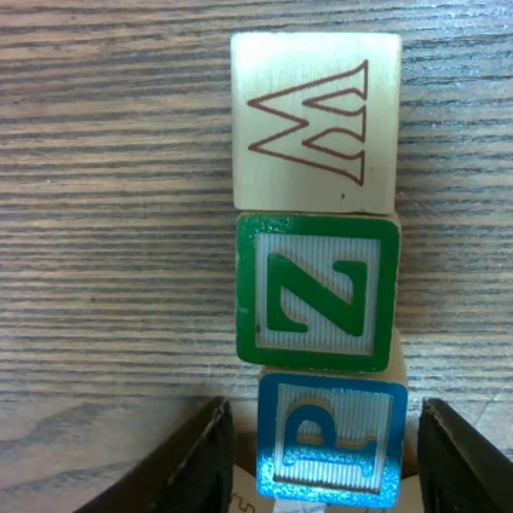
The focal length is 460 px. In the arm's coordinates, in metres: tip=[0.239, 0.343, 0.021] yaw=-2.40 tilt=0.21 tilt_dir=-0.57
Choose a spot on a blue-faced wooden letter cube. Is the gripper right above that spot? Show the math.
Blue-faced wooden letter cube: pixel (332, 418)
Where the gripper would land: (322, 424)
Offset right in the picture ≈ 0.002 m
Offset up in the picture ≈ 0.002 m
Picture right, in the arm's axes = (cos(yaw), sin(yaw)) = (cos(-2.40), sin(-2.40)) = (-0.737, -0.675)
Picture up, in the arm's axes = (-sin(yaw), cos(yaw)) = (0.675, -0.737)
Move = offset right · picture right + offset up · picture up = 0.002 · (-0.737, -0.675) + 0.002 · (0.675, -0.737) = (0.000, -0.003) m
Target = tip + move = (0.239, 0.343) + (0.000, -0.003) = (0.239, 0.340) m
Length of the move = √(0.000² + (-0.003)²) = 0.003 m
Lined up (within 0.02 m)? 0.003 < 0.02, so yes
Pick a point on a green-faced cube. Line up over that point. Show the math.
Green-faced cube: pixel (317, 261)
Where the gripper would land: (322, 424)
Offset right in the picture ≈ -0.002 m
Offset up in the picture ≈ 0.035 m
Picture right, in the arm's axes = (cos(yaw), sin(yaw)) = (cos(-2.40), sin(-2.40)) = (-0.737, -0.675)
Picture up, in the arm's axes = (-sin(yaw), cos(yaw)) = (0.675, -0.737)
Move = offset right · picture right + offset up · picture up = -0.002 · (-0.737, -0.675) + 0.035 · (0.675, -0.737) = (0.025, -0.024) m
Target = tip + move = (0.239, 0.343) + (0.025, -0.024) = (0.264, 0.319) m
Length of the move = √(0.025² + (-0.024)²) = 0.035 m
Lined up already (within 0.02 m)? 0.035 ≥ 0.02, so no
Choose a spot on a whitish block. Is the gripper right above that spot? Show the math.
Whitish block: pixel (317, 80)
Where the gripper would land: (322, 424)
Offset right in the picture ≈ -0.001 m
Offset up in the picture ≈ 0.067 m
Picture right, in the arm's axes = (cos(yaw), sin(yaw)) = (cos(-2.40), sin(-2.40)) = (-0.737, -0.675)
Picture up, in the arm's axes = (-sin(yaw), cos(yaw)) = (0.675, -0.737)
Move = offset right · picture right + offset up · picture up = -0.001 · (-0.737, -0.675) + 0.067 · (0.675, -0.737) = (0.046, -0.049) m
Target = tip + move = (0.239, 0.343) + (0.046, -0.049) = (0.285, 0.294) m
Length of the move = √(0.046² + (-0.049)²) = 0.067 m
Lined up (within 0.02 m)? 0.067 ≥ 0.02, so no
